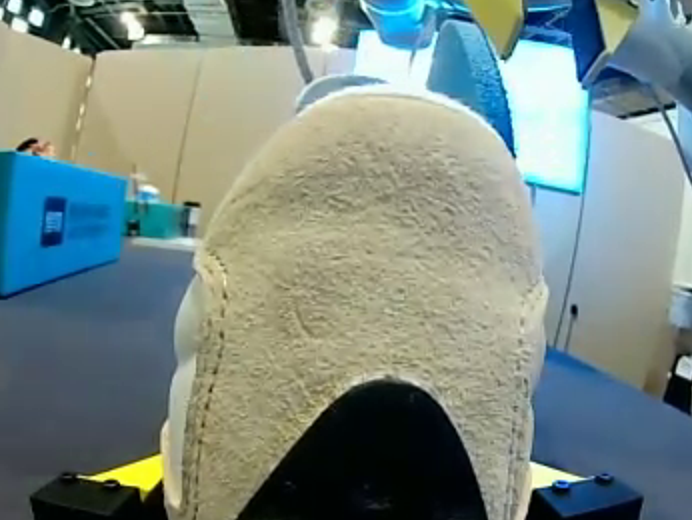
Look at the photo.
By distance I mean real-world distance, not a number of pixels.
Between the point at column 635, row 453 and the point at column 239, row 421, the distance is 273 mm.
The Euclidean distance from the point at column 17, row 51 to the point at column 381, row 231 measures 2899 mm.
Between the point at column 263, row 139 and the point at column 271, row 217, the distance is 2389 mm.
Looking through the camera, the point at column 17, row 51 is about 1741 mm away.
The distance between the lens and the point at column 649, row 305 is 2204 mm.
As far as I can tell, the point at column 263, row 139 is 2312 mm from the camera.
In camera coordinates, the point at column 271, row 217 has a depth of 70 mm.
